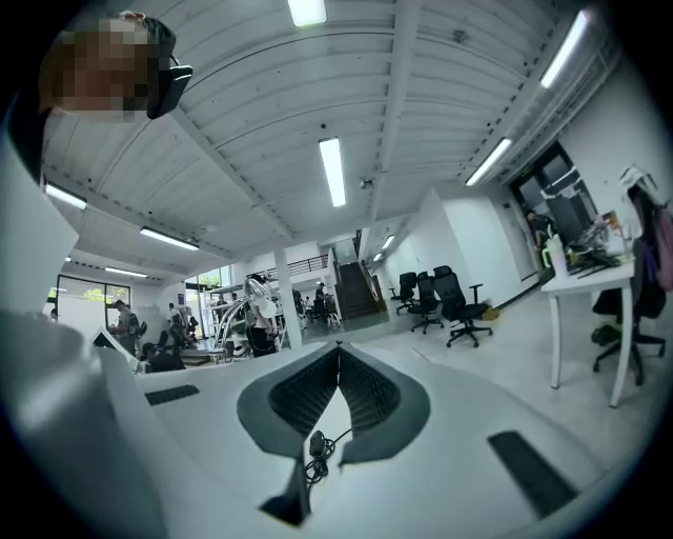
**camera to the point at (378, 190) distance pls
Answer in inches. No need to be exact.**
About 103 inches

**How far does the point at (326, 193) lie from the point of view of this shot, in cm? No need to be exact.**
About 267 centimeters

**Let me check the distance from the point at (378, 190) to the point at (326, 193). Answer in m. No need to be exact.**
About 0.92 meters

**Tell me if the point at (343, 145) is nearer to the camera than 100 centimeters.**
No

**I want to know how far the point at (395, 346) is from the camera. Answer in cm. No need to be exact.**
About 250 centimeters

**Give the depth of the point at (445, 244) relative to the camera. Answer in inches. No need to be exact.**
About 117 inches

